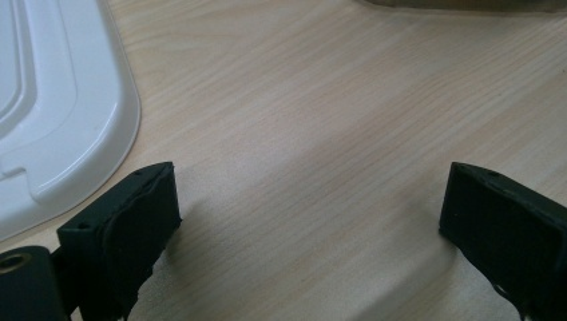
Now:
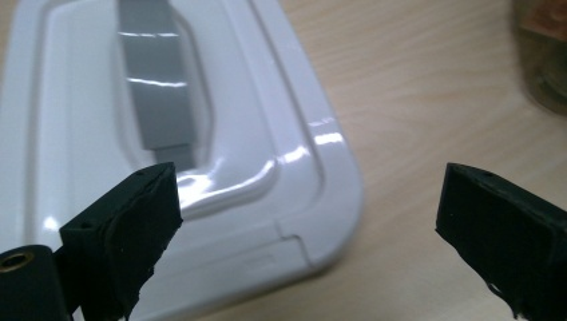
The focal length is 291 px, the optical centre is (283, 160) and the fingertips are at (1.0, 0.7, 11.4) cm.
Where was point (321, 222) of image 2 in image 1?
[59, 148]
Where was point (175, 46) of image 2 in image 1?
out of view
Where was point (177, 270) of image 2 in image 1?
out of view
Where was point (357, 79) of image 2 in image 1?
[159, 3]
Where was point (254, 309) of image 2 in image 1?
out of view
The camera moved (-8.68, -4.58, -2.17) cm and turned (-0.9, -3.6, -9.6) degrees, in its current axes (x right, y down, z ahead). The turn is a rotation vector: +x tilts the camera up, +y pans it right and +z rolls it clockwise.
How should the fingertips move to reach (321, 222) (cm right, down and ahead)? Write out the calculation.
In image 1: (59, 148)
Lens distortion: small
Corrected for the turn = (59, 148) rotated by (0.9, 3.6, 9.6) degrees = (92, 110)
Shift in x = 92 - 321 = -229 px
Pixels from centre = 92 - 283 = -191 px
Depth = (focal length * move right - pixels from centre * move ahead) / shift = (291 * (-8.68) - (-191) * (-2.17)) / (-229) = (-2525.88 - 414.47) / (-229) = -2940.35 / (-229) = 12.8 cm
Right of the camera = (x - centre x) * depth / focal length = (321 - 283) * 12.8 / 291 = 1.7 cm
Down from the camera = (y - centre y) * depth / focal length = (222 - 160) * 12.8 / 291 = 2.7 cm
Offset = (right, down, depth) - fingertips = (1.7, 2.7, 12.8) - (1.0, 0.7, 11.4) = (0.7, 2.0, 1.4) cm
Between the fingers? no
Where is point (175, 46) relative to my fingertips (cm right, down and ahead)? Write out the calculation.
In image 1: out of view, so can't triangulate
Depth by eye: about 13.3 cm
Right of the camera = (x - centre x) * depth / focal length = (175 - 283) * 13.3 / 291 = -4.9 cm
Down from the camera = (y - centre y) * depth / focal length = (46 - 160) * 13.3 / 291 = -5.2 cm
Offset = (right, down, depth) - fingertips = (-4.9, -5.2, 13.3) - (1.0, 0.7, 11.4) = (-5.9, -5.9, 1.9) cm
Between the fingers? no
